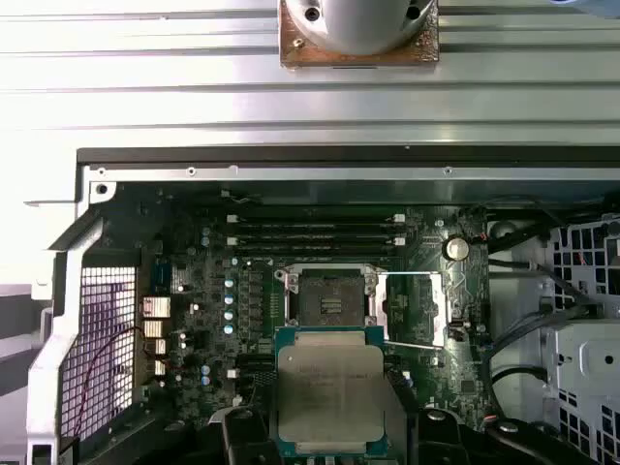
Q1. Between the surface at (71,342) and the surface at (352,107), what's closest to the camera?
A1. Going with the surface at (71,342).

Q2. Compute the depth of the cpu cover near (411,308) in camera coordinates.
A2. 34.6 centimeters or so.

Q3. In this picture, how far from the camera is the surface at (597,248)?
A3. Approximately 29.7 centimeters.

